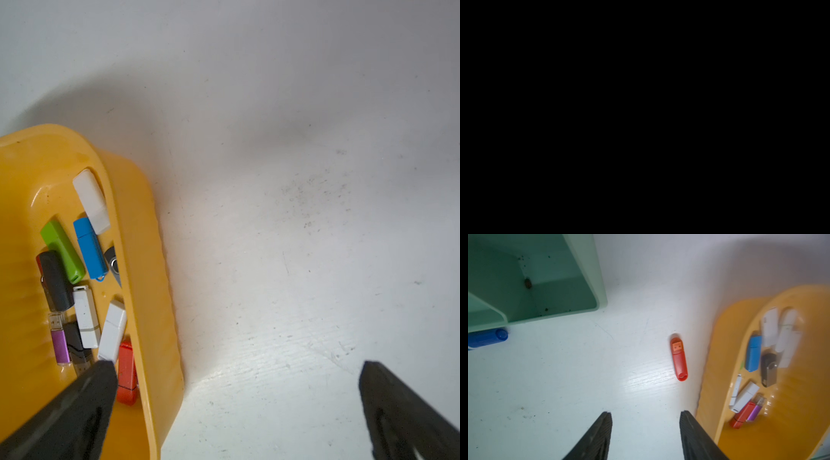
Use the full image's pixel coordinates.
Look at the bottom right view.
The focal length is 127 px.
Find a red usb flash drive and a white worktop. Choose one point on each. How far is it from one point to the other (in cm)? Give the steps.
Red usb flash drive: pixel (679, 359), depth ≈ 17.9 cm
White worktop: pixel (566, 380), depth ≈ 18.0 cm
Offset across the image ≈ 16.3 cm
Depth offset = 18.0 - 17.9 = 0.1 cm
Total distance = √(offset across the image² + depth offset²) = √(16.3² + 0.1²) = 16.3 cm
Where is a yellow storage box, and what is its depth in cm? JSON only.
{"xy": [722, 344], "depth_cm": 15.0}
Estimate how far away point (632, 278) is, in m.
0.149
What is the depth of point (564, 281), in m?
0.140
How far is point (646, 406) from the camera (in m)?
0.208
